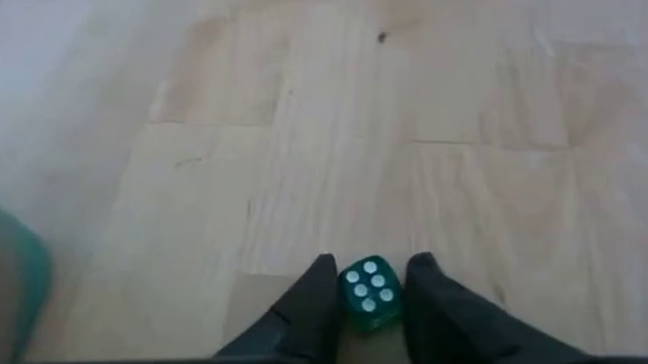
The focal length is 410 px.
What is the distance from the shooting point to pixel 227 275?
0.083m

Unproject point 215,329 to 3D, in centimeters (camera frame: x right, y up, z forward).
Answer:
(-2.1, -2.9, 8.0)

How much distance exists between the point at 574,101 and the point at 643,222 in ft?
0.097

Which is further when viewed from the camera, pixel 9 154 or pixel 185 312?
pixel 9 154

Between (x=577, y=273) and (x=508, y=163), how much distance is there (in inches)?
1.00

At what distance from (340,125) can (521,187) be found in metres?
0.041

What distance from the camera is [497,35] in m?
0.104

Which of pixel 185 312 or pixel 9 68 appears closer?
pixel 185 312

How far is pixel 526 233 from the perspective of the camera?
80 millimetres

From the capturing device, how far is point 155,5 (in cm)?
12.3

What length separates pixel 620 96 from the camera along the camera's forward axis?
3.58 inches

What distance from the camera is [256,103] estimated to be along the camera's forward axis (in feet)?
0.334

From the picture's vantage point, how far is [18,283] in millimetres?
93

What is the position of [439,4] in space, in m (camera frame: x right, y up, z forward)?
(0.031, 0.047, 0.111)

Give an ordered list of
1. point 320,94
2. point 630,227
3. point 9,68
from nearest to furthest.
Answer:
point 630,227, point 320,94, point 9,68

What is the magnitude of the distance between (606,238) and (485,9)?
0.212 ft

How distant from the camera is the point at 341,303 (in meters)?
0.081

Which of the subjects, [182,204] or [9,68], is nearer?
[182,204]

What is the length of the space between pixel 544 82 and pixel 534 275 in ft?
0.149

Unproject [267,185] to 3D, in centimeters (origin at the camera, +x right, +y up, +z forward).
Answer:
(-1.2, -0.1, 9.1)

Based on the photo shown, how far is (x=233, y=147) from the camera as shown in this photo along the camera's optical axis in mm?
98

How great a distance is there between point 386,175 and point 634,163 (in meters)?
0.051

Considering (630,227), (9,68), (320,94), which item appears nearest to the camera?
(630,227)
